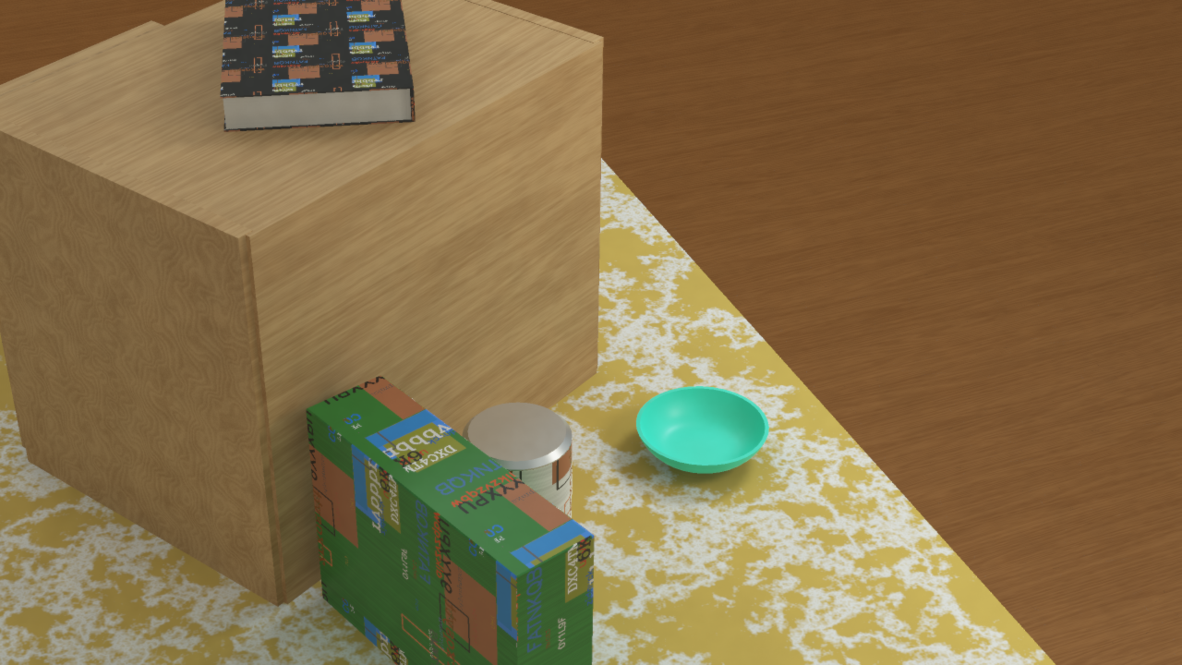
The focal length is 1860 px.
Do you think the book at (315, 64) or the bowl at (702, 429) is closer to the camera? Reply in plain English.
The book is nearer the lens.
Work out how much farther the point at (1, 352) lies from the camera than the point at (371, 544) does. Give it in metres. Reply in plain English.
by 0.33 m
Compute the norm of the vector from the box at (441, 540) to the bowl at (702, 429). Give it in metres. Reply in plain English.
My estimate is 0.37 m.
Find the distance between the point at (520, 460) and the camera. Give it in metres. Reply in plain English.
Somewhere near 1.22 m.
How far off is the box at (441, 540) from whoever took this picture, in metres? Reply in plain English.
The depth is 1.11 m.
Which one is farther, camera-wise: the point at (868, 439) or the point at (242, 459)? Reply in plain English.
The point at (868, 439) is the farther one.
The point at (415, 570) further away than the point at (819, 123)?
No.
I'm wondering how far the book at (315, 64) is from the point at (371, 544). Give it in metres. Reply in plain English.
Estimated: 0.32 m.
